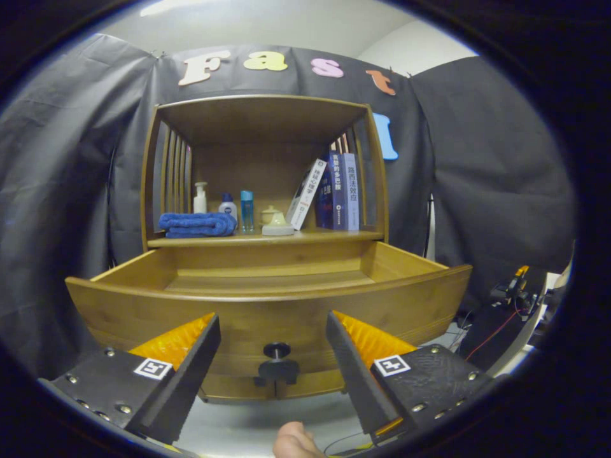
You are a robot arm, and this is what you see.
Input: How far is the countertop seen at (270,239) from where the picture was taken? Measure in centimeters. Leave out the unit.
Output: 42.3
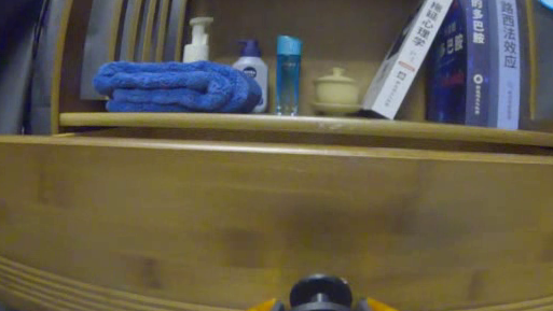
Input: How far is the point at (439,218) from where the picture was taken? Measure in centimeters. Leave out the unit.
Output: 14.8
